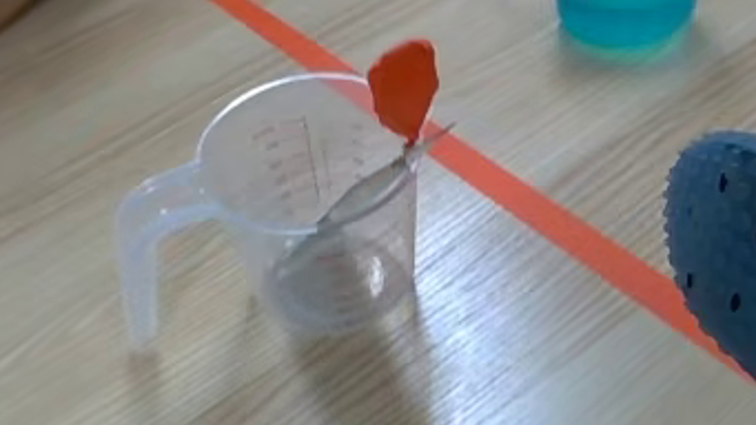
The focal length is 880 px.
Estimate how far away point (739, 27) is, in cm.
49.6
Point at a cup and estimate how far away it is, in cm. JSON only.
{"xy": [293, 142], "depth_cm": 40.2}
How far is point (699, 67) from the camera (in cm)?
47.6
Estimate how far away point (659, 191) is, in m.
0.414
